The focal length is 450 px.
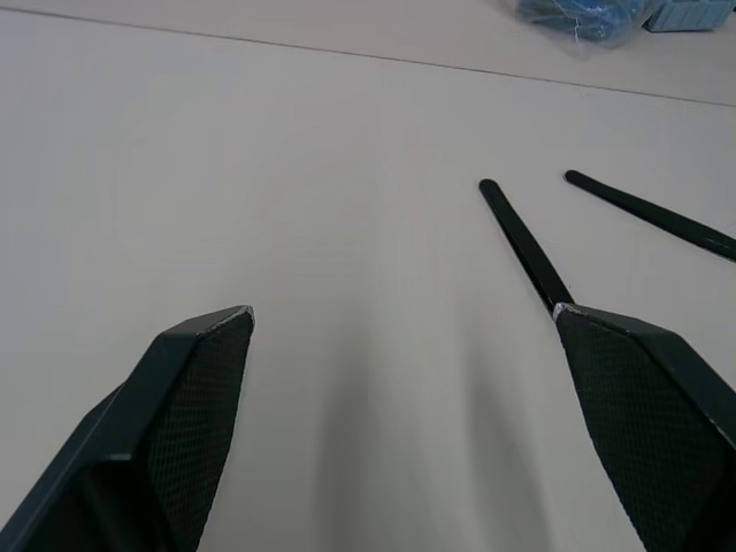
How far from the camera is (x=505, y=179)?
0.217 metres

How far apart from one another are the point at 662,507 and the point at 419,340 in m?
0.092

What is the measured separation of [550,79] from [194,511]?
31.3cm

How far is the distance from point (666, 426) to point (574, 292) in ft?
0.380

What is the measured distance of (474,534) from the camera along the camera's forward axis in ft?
0.379

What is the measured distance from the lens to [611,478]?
0.080 metres

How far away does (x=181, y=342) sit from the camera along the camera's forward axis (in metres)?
0.072

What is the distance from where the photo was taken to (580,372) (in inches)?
3.58

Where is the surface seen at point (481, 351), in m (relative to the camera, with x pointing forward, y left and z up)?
(0.153, -0.038, -0.025)

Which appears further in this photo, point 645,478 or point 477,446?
point 477,446

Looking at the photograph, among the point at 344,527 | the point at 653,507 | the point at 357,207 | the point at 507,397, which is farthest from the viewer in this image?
the point at 357,207

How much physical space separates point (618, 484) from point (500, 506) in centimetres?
5.1

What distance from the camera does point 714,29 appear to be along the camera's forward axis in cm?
37.8

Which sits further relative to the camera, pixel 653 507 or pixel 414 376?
pixel 414 376

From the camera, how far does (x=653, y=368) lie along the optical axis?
2.66 inches

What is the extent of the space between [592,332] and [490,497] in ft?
0.203

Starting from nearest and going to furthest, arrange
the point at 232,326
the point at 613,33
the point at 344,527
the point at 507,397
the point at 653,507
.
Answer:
the point at 653,507 < the point at 232,326 < the point at 344,527 < the point at 507,397 < the point at 613,33

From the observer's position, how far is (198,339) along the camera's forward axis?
0.072 metres

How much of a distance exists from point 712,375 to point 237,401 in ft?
0.269

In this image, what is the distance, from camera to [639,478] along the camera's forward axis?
0.233 ft

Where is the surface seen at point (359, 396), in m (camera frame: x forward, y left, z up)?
(0.138, 0.003, -0.037)

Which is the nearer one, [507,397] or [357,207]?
[507,397]

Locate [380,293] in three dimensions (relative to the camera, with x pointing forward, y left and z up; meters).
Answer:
(0.165, -0.004, -0.007)
